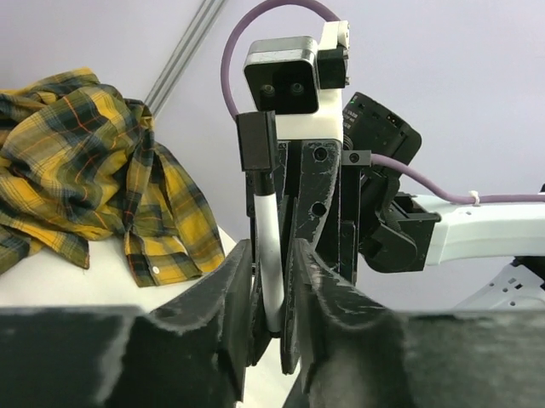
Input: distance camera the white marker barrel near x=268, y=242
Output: 5.5 in.
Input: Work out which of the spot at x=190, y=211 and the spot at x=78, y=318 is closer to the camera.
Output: The spot at x=78, y=318.
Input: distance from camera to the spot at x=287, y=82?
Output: 7.5 in.
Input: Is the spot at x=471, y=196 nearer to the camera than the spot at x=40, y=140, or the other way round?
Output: The spot at x=471, y=196.
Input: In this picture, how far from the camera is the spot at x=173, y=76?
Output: 33.2 in.
